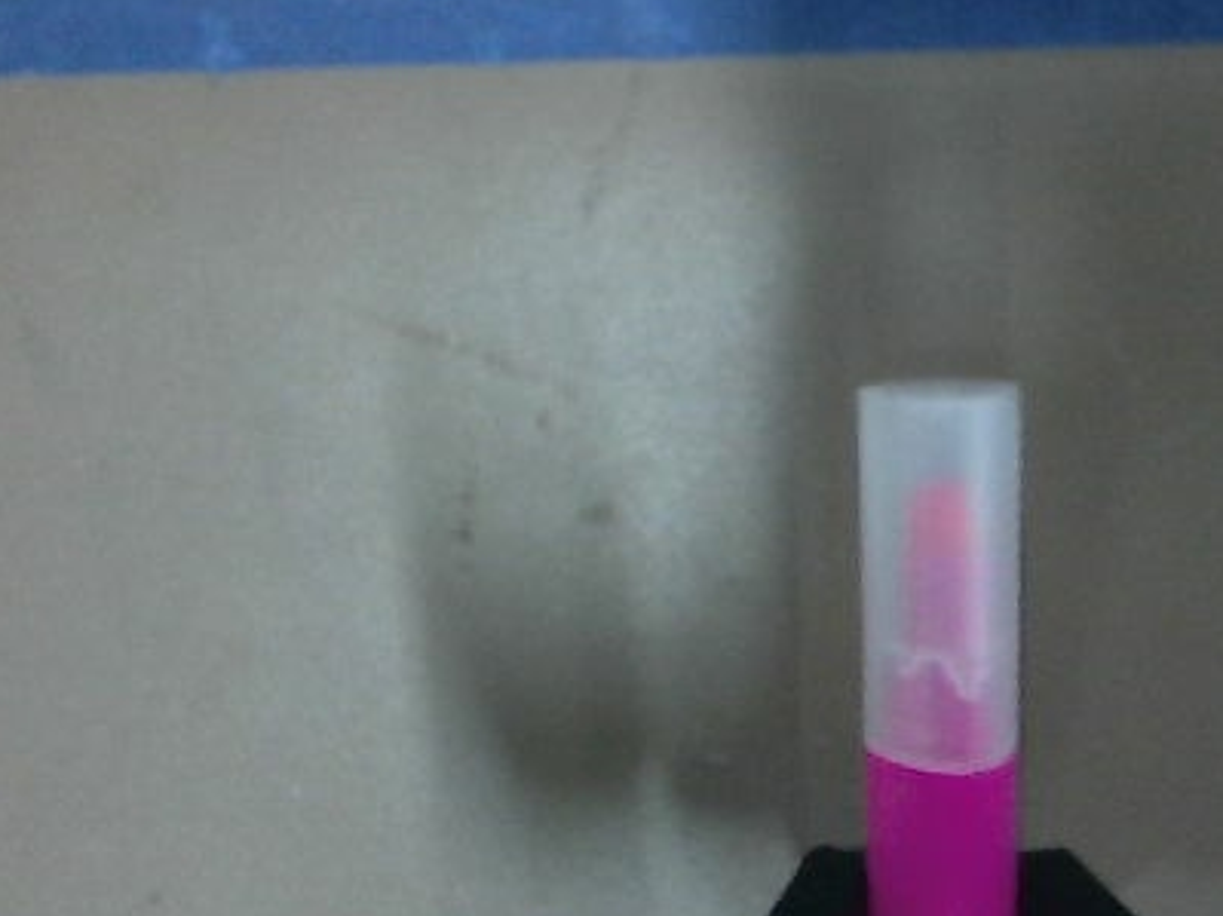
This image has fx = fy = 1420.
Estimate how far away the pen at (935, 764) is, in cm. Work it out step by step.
Actual size ≈ 1.5 cm
Edges: (865, 764), (1019, 764)
Apparent size = 1019 - 865 = 154 px
Distance from the camera = focal length * actual size / apparent size = 1420 * 1.5 / 154 = 13.8 cm
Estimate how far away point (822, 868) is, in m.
0.14
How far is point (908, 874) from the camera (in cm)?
13.7
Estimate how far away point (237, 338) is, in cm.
15.8
